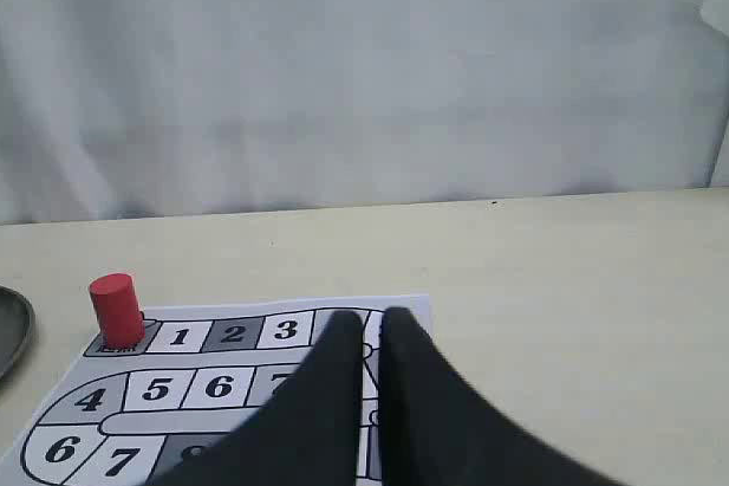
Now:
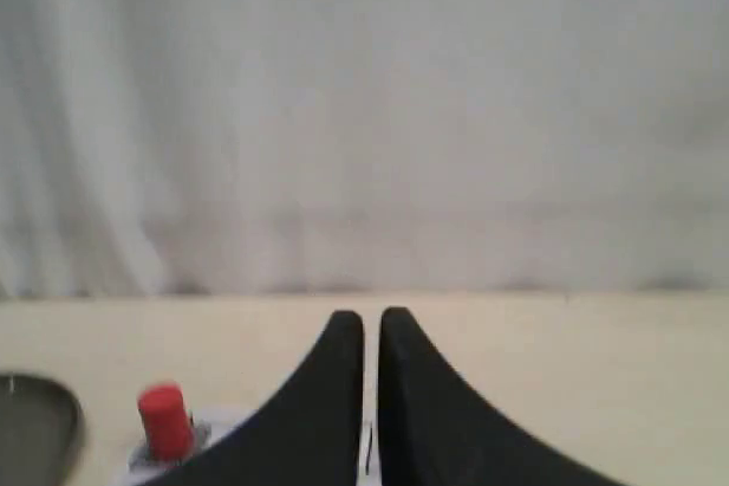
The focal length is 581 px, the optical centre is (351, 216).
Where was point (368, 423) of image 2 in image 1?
[310, 305]
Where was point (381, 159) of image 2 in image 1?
[317, 75]
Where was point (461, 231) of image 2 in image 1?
[396, 145]
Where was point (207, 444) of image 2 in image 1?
[159, 331]
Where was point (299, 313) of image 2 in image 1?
[245, 228]
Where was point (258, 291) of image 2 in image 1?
[204, 214]
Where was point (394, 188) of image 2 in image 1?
[331, 104]
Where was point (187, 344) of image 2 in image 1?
[135, 258]
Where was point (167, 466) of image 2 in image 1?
[121, 350]
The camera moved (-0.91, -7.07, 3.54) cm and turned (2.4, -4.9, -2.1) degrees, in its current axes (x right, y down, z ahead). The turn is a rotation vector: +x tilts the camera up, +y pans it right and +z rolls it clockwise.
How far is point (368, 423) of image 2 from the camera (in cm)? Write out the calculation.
Same point in image 1: (310, 305)
Lens distortion: small
With the camera's turn undone = (310, 305) rotated by (-2.4, 4.9, 2.1) degrees = (356, 329)
Parallax in y = 329 − 423 = -94 px
Pixels from centre = 329 − 216 = 113 px
Depth = (focal length × move down − pixels from centre × move ahead) ÷ parallax = (581 × (-7.07) − 113 × 3.54) ÷ (-94) = (-4107.67 − 400.02) ÷ (-94) = -4507.69 ÷ (-94) = 48.0 cm
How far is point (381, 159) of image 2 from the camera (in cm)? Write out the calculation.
Same point in image 1: (317, 75)
Lens distortion: small
With the camera's turn undone = (317, 75) rotated by (-2.4, 4.9, 2.1) degrees = (372, 100)
Parallax in y = 100 − 159 = -59 px
Pixels from centre = 100 − 216 = -116 px
Depth = (focal length × move down − pixels from centre × move ahead) ÷ parallax = (581 × (-7.07) − (-116) × 3.54) ÷ (-59) = (-4107.67 − (-410.64)) ÷ (-59) = -3697.03 ÷ (-59) = 62.7 cm
